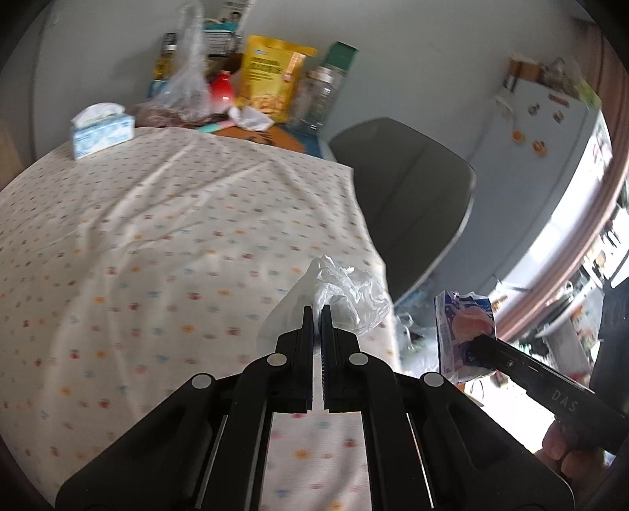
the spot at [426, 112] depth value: 82 centimeters.
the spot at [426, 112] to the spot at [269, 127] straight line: 68 centimeters.
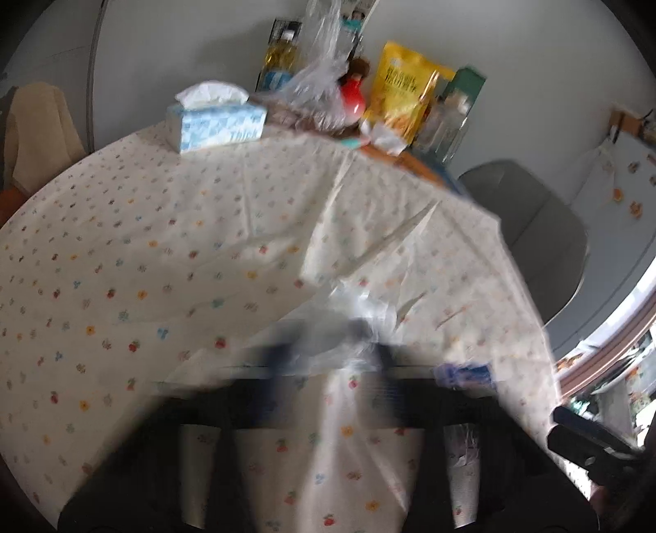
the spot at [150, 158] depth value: 25 centimeters.
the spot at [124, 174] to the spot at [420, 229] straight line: 38 centimeters.
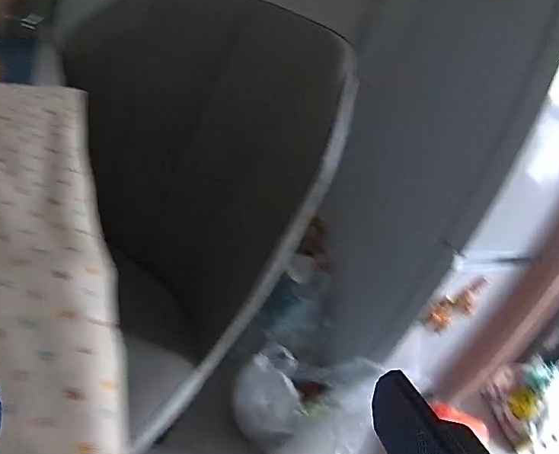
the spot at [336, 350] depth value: 119 centimeters.
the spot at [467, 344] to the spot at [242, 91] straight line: 99 centimeters.
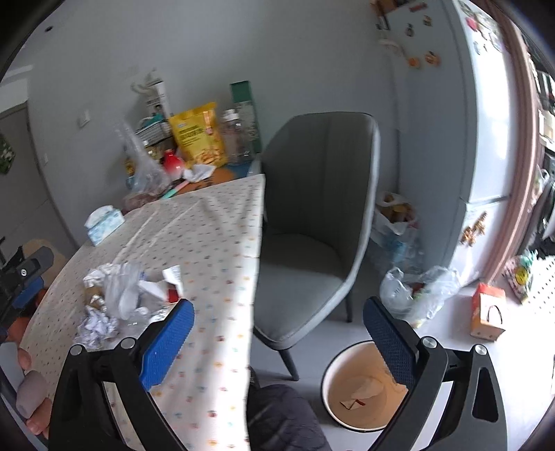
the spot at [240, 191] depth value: 55 centimeters.
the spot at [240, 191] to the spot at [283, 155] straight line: 29 centimeters.
